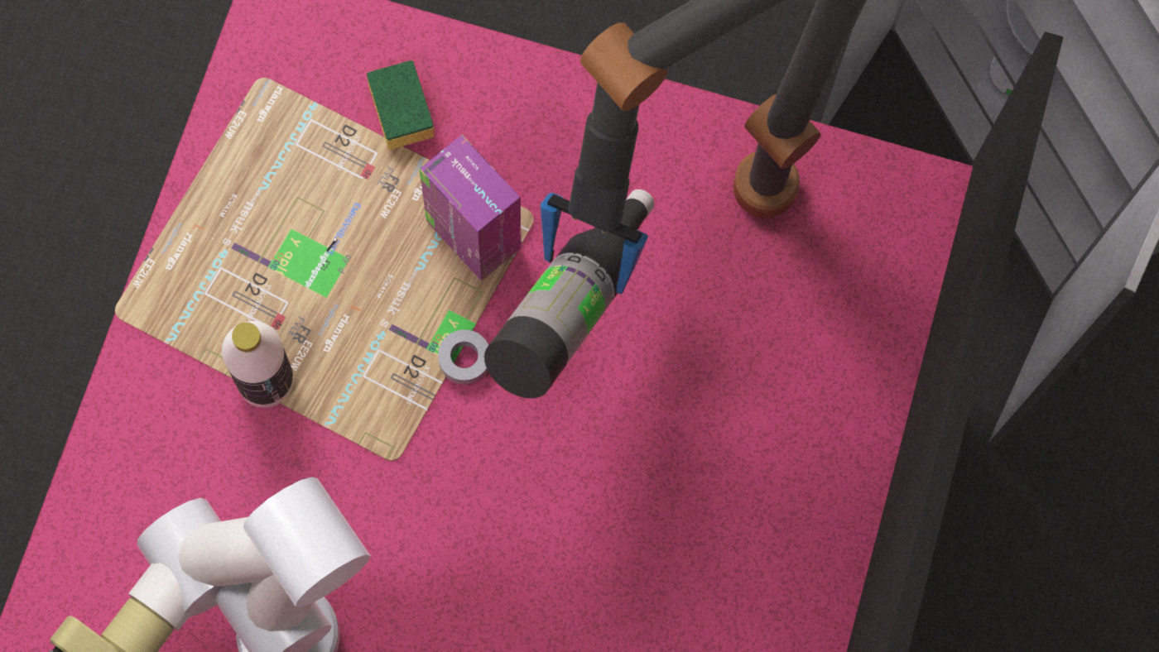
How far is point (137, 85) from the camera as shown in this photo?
341.5 cm

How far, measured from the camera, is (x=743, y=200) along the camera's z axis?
2518mm

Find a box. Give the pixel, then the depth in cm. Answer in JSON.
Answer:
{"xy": [471, 207], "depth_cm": 235.1}

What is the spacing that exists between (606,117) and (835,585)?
647 mm

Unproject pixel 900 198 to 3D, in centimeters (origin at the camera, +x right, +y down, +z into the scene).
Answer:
(38.0, -15.0, 255.4)

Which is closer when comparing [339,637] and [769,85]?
[339,637]

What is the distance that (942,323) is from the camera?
239.4cm

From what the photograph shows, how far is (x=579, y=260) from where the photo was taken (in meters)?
2.253

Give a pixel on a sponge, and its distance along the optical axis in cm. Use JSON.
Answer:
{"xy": [401, 104], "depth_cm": 253.1}

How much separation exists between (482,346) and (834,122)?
1.141 m

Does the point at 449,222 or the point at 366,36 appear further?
the point at 366,36

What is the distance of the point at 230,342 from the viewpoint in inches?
91.62

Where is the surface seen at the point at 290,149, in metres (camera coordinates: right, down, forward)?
(-0.342, -0.209, 2.551)

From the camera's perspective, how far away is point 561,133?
2568 mm

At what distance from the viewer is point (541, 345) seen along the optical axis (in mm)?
2168

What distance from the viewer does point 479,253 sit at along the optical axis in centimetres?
241.4

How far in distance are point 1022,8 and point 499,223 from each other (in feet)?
3.177

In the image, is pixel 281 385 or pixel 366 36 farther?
pixel 366 36

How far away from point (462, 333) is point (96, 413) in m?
0.426
